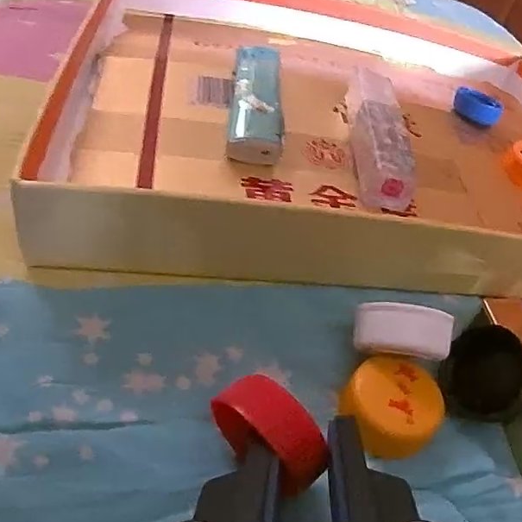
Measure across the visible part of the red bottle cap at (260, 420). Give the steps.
Real size ≈ 2.9 cm
Endpoints: (229, 384), (313, 482)
Apparent size = √((313 − 229)² + (482 − 384)²) = 129 px
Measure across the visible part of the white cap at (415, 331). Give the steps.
Real size ≈ 3.0 cm
Endpoints: (353, 324), (453, 336)
Apparent size = √((453 − 353)² + (336 − 324)²) = 101 px
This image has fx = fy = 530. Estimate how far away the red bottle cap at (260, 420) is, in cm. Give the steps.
Depth = focal length × real size ÷ apparent size = 530 × 2.9 ÷ 129 = 11.9 cm
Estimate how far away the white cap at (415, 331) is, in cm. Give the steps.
Depth = focal length × real size ÷ apparent size = 530 × 3.0 ÷ 101 = 15.7 cm
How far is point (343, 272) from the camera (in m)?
0.18
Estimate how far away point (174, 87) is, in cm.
23.1
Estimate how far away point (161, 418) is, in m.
0.13
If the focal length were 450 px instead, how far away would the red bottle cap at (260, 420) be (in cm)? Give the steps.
Depth = focal length × real size ÷ apparent size = 450 × 2.9 ÷ 129 = 10.1 cm
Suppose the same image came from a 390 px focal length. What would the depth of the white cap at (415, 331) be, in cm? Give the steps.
Depth = focal length × real size ÷ apparent size = 390 × 3.0 ÷ 101 = 11.6 cm
